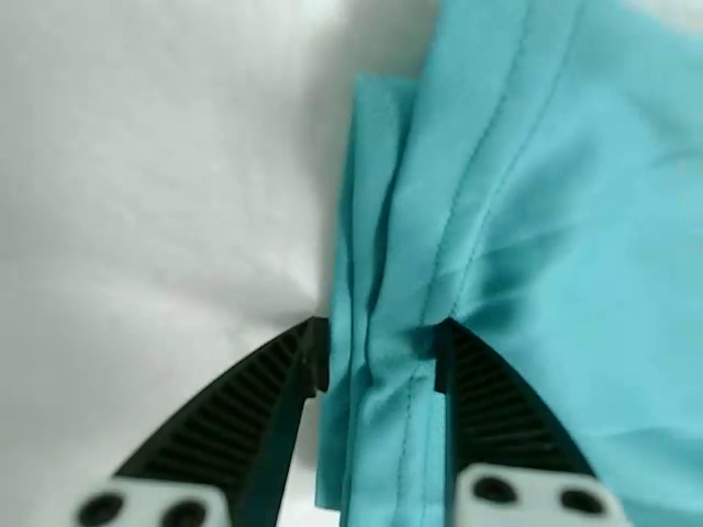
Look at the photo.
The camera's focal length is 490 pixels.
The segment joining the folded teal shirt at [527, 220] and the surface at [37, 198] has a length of 11.8 centimeters.
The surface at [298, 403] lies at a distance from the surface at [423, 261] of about 4.5 centimeters.
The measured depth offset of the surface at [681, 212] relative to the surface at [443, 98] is 2.2 centimeters.
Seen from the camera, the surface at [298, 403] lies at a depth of 11.2 centimeters.
